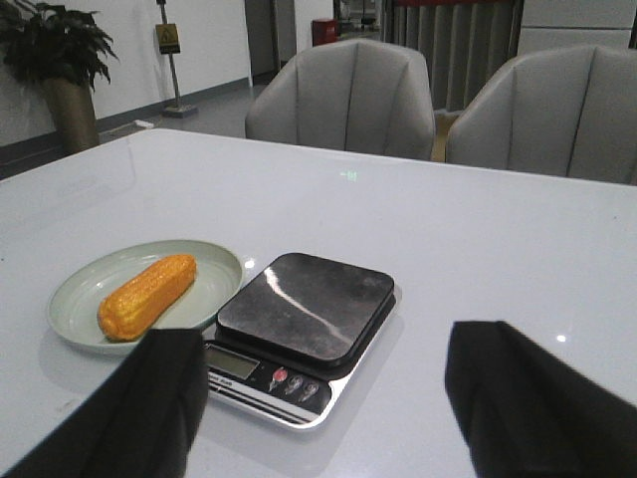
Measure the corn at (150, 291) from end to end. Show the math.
Physical size ≈ 12.6 cm
Opposite edges: (104, 333), (191, 256)
Size in pixels = √((191 - 104)² + (333 - 256)²) = 116 px
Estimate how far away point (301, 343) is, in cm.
41.0
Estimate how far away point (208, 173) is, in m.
0.91
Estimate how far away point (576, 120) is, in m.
1.05
